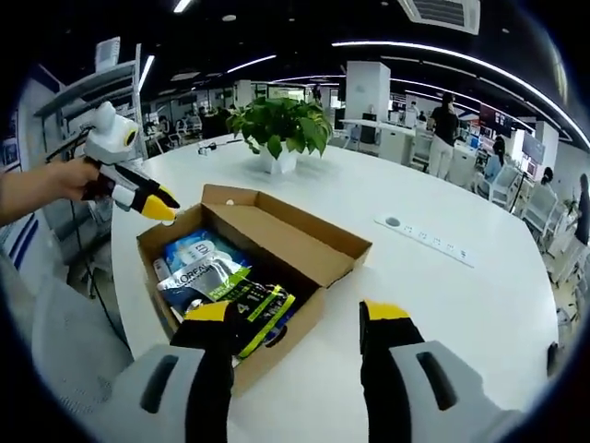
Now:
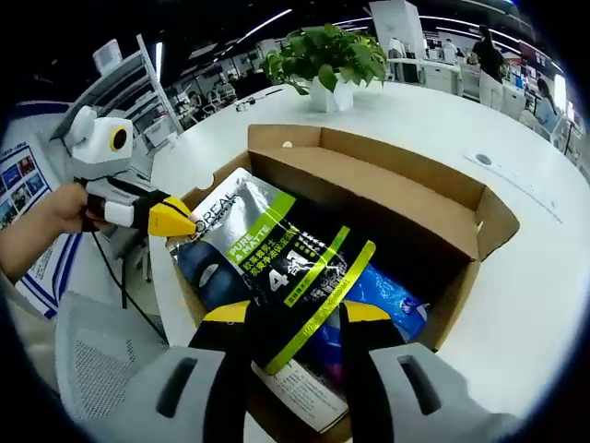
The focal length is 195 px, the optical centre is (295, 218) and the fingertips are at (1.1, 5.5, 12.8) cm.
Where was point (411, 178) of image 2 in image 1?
[315, 237]
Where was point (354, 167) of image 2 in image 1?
[272, 227]
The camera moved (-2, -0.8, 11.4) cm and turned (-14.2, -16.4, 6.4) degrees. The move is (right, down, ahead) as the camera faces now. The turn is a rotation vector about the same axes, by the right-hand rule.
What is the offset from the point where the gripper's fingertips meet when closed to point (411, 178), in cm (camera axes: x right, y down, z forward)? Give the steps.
In image 1: (315, 237)
Lens distortion: too large to triangulate
Depth ≈ 23.6 cm
Right of the camera ≈ 16.3 cm
Down from the camera ≈ -5.6 cm
From the fingertips = (right, down, depth) - fingertips = (16.3, -5.6, 23.6) - (1.1, 5.5, 12.8) = (15.2, -11.1, 10.8) cm
Between the fingers? no
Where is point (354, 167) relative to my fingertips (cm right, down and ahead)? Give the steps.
In image 1: (272, 227)
Lens distortion: too large to triangulate
Depth ≈ 23.8 cm
Right of the camera ≈ 7.6 cm
Down from the camera ≈ -6.6 cm
From the fingertips = (right, down, depth) - fingertips = (7.6, -6.6, 23.8) - (1.1, 5.5, 12.8) = (6.5, -12.1, 11.0) cm
Between the fingers? no
